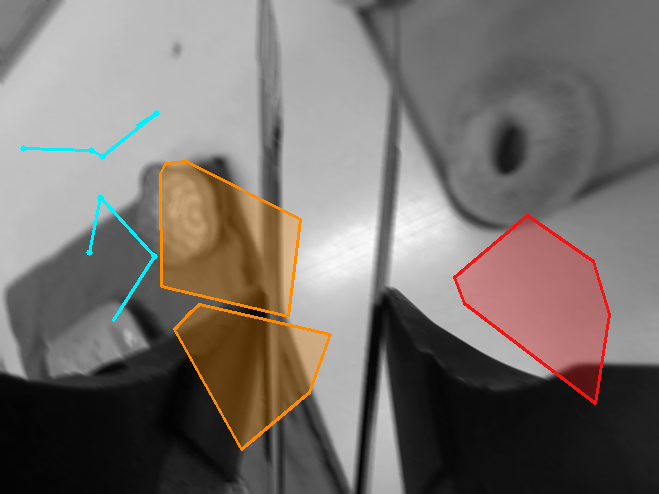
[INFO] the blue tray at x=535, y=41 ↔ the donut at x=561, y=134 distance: 0.07 meters
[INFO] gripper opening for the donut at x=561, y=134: 0.08 meters
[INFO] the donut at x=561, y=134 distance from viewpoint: 0.22 meters
